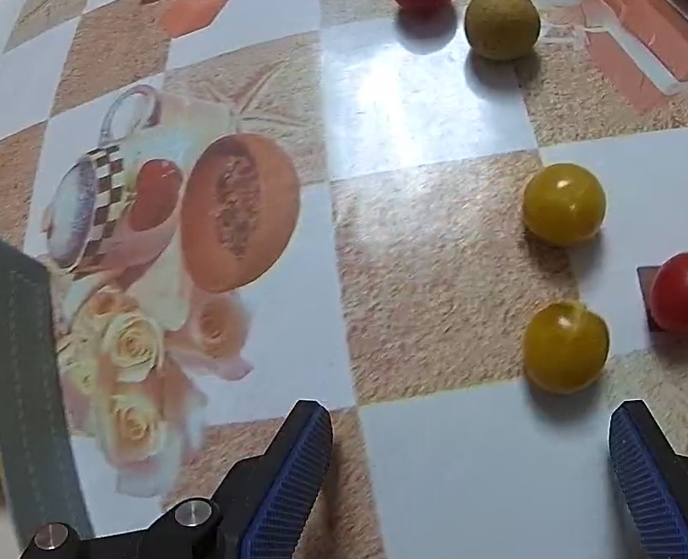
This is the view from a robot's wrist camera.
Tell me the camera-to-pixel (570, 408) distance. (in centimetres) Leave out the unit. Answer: 12.0
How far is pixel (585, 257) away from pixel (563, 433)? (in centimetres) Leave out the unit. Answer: 4.9
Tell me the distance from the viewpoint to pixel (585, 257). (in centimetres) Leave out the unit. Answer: 13.1
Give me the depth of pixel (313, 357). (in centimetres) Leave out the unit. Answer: 14.0
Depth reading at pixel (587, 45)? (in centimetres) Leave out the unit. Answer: 15.2
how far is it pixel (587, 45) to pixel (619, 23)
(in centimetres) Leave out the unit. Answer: 1.9
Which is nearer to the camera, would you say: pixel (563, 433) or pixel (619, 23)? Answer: pixel (563, 433)
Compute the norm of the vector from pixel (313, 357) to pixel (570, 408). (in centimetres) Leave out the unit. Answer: 6.9
